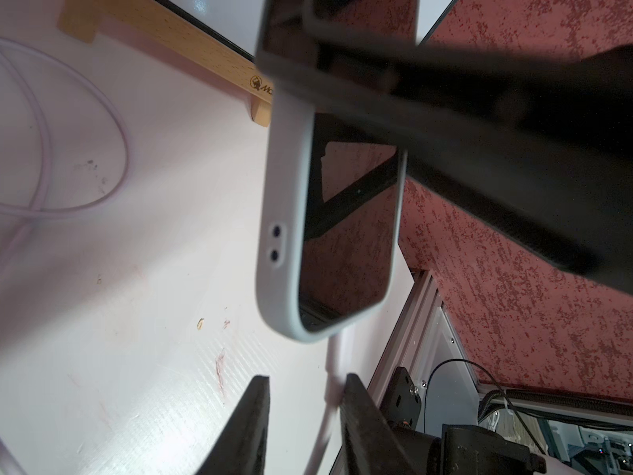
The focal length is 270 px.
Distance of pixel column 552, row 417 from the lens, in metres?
0.518 m
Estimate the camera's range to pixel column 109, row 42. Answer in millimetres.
198 mm
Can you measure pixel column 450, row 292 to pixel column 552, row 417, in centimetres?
27.3 cm
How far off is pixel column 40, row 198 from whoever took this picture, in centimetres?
15.3 cm
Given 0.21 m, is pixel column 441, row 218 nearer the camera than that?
No
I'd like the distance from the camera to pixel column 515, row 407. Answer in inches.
21.8 in
